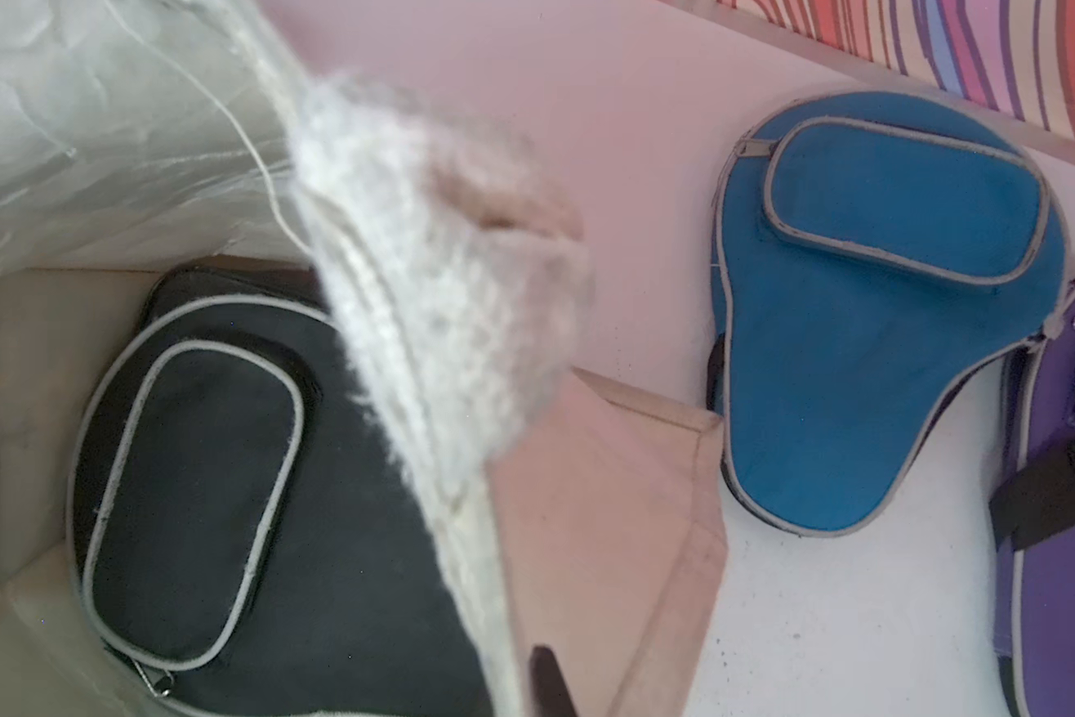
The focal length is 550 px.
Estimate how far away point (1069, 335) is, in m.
0.323
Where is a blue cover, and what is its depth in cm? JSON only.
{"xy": [881, 317], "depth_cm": 32.8}
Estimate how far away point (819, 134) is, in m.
0.358
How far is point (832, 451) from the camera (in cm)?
31.6
